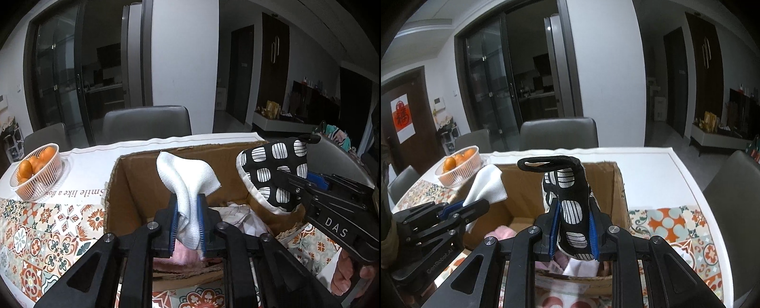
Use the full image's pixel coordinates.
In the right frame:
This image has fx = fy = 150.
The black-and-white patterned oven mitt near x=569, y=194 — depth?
Roughly 3.8 inches.
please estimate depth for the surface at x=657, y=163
The depth is 16.3 inches.
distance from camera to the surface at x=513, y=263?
Depth: 2.0 inches.
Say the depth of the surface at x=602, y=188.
Roughly 8.3 inches.
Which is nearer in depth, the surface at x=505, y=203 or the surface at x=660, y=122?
The surface at x=505, y=203 is nearer.
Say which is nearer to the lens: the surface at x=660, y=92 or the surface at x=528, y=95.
Pretty sure it's the surface at x=660, y=92.
